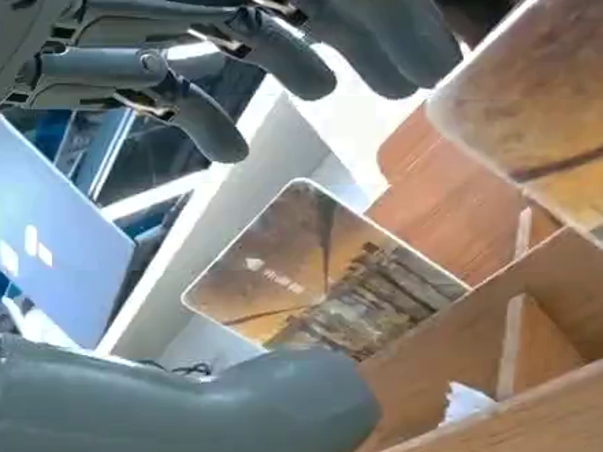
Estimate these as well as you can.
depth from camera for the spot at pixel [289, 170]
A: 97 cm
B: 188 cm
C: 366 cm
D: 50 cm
D
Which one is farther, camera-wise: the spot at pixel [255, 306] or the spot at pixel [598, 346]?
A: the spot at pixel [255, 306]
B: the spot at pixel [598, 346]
A
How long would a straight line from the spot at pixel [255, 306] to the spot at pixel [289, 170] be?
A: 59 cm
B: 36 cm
B
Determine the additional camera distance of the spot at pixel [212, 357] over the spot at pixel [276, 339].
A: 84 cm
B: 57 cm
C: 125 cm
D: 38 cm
B
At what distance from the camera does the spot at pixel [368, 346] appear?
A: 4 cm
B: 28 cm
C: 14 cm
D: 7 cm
C
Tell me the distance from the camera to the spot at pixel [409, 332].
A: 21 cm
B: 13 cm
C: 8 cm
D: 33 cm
B
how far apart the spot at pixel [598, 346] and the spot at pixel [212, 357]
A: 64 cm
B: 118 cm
A
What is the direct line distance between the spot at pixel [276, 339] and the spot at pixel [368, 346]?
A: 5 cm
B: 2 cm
B
